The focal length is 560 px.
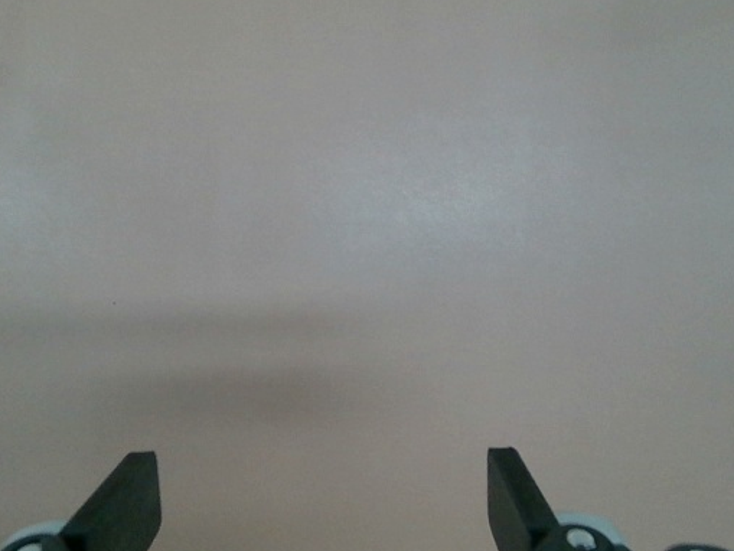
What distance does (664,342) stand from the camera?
61.1 cm

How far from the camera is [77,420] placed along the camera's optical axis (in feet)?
1.972

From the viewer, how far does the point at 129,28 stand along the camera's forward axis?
57.9 cm

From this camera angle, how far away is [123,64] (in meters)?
0.581

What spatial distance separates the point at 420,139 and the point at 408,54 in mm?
92

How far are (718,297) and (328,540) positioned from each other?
50.1cm

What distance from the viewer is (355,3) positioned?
0.583m

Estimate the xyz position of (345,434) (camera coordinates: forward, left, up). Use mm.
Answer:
(609, 23, -171)

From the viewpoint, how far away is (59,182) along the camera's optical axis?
587 mm

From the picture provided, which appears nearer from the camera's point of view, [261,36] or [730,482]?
[261,36]

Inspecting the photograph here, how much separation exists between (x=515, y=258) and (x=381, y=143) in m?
0.190

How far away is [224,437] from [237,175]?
282 millimetres

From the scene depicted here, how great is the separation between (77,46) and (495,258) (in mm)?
502

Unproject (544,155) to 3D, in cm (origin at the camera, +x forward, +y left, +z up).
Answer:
(59.6, -19.1, 13.0)

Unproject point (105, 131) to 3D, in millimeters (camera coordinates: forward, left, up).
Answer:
(585, 279, 153)

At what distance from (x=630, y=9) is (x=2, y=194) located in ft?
2.312

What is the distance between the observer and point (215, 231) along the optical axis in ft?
1.947

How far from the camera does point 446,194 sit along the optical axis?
59.7 centimetres

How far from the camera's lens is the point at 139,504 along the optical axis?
0.458 ft
